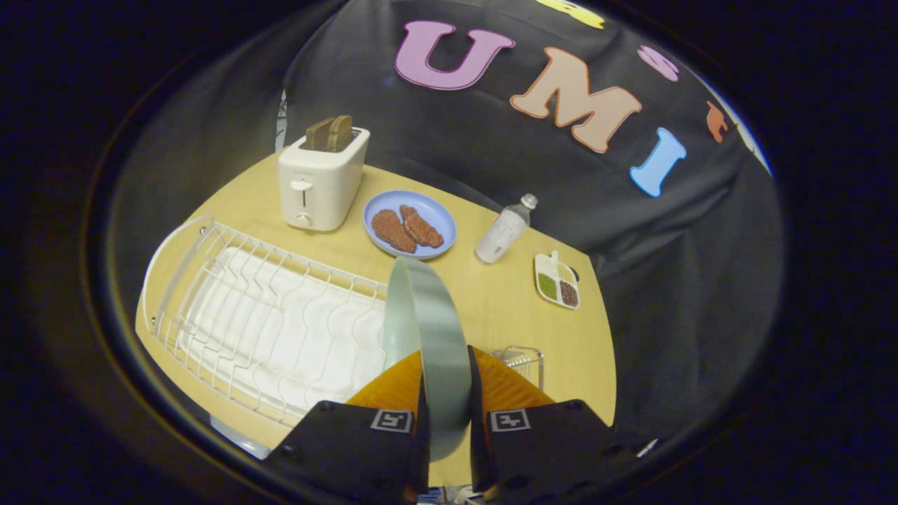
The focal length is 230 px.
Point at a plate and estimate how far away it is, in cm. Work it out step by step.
Position in the image: (388, 200)
Edge pixels: (363, 217), (456, 231)
Size in the image = √((456 − 363)² + (231 − 217)²) = 94 px
Physical size ≈ 19.9 cm
Depth = focal length × physical size ÷ size in the image = 230 × 19.9 ÷ 94 = 48.7 cm
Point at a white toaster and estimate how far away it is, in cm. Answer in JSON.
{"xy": [319, 174], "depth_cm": 28.3}
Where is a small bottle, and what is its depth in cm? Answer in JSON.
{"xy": [513, 221], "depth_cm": 40.8}
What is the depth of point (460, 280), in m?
0.44
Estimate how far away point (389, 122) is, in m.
0.55
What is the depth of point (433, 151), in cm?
63.1
